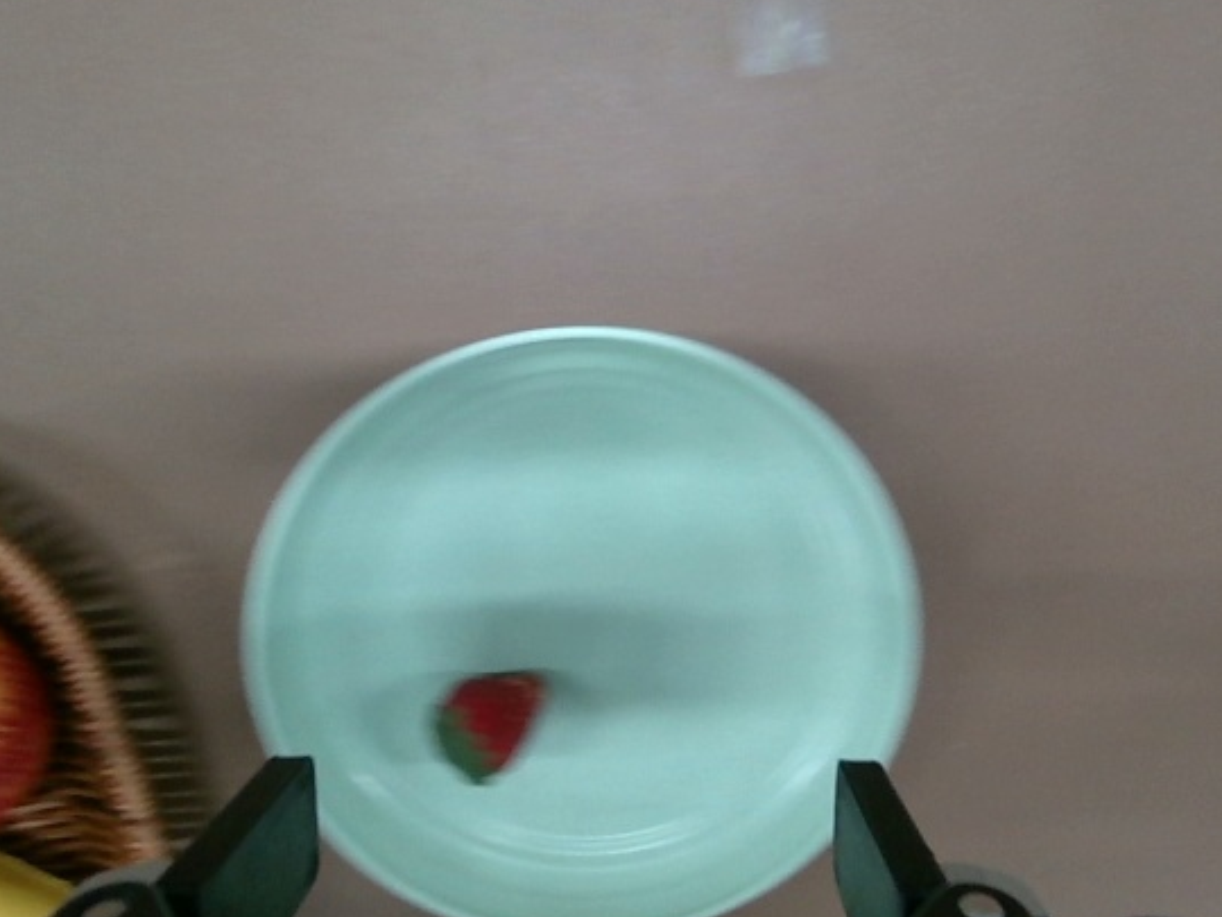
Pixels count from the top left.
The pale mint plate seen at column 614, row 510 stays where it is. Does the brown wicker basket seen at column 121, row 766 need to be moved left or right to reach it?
right

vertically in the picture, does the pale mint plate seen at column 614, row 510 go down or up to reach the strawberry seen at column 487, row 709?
down

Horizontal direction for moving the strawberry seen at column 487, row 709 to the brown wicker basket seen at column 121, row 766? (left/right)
left

